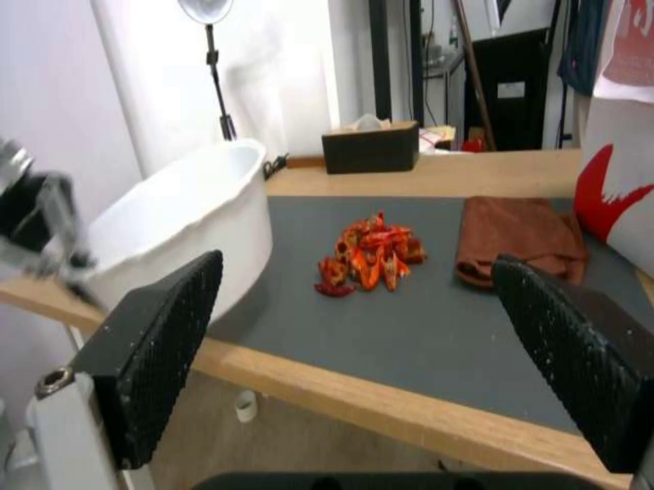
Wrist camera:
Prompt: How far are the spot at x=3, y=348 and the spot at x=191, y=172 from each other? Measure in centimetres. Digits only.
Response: 86.6

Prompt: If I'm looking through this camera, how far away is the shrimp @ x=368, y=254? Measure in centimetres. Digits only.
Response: 50.6

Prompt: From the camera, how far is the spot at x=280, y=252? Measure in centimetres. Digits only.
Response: 57.9

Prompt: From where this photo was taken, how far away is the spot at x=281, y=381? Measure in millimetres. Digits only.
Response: 348

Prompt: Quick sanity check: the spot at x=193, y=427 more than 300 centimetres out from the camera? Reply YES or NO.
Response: NO

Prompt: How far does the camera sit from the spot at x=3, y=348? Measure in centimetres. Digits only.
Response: 93.9

